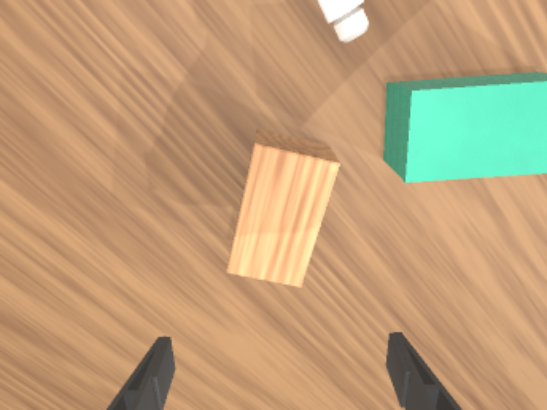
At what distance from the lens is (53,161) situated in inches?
10.55

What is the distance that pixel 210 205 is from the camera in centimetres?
28.1

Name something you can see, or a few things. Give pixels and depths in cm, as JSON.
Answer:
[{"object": "block", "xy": [282, 207], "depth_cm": 23.4}]

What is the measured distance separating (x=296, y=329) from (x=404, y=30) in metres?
0.228

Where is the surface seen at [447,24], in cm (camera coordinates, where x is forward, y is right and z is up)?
(24.0, 10.3, 10.6)

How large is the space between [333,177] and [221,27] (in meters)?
0.110

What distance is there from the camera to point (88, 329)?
0.320m

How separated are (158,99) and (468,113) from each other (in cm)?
18.1

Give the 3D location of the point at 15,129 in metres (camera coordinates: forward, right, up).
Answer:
(0.260, -0.166, 0.048)

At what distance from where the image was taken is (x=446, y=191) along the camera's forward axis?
0.914ft

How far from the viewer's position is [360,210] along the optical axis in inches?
11.16

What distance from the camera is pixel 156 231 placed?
288mm

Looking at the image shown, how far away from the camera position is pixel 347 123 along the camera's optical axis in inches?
10.26

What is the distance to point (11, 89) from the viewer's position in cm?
25.1
